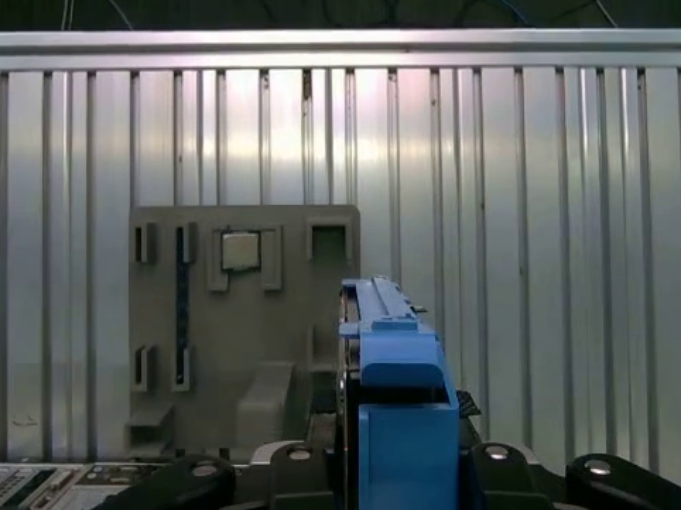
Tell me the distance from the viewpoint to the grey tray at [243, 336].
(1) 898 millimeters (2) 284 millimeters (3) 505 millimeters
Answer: (3) 505 millimeters
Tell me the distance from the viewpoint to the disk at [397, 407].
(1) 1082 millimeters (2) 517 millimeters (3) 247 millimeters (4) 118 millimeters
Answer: (4) 118 millimeters
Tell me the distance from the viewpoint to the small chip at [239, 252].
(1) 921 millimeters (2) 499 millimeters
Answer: (2) 499 millimeters
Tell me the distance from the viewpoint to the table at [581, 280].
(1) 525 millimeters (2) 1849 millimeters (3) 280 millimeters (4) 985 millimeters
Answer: (1) 525 millimeters
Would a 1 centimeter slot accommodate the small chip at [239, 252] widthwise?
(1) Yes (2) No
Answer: (2) No
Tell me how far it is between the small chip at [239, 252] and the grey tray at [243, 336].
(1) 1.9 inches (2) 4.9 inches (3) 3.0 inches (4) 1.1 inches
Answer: (3) 3.0 inches
